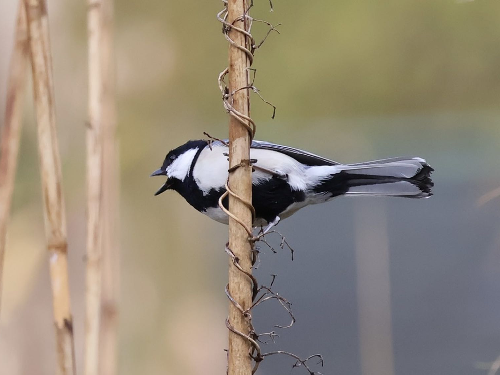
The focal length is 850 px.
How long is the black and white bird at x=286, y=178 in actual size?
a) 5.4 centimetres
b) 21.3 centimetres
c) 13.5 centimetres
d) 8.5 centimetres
c)
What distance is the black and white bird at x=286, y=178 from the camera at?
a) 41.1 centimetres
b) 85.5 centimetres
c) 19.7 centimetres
a)
